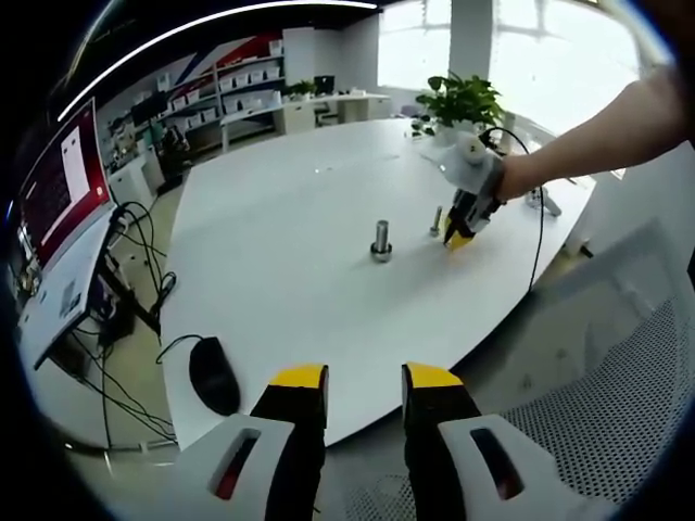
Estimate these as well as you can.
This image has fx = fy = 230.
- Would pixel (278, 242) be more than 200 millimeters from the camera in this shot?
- Yes
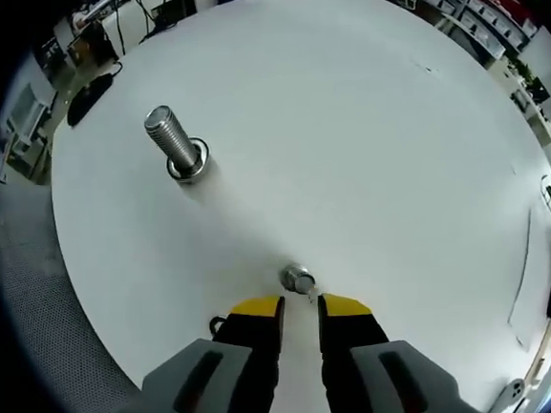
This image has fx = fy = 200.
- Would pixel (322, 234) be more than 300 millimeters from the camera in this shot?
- No
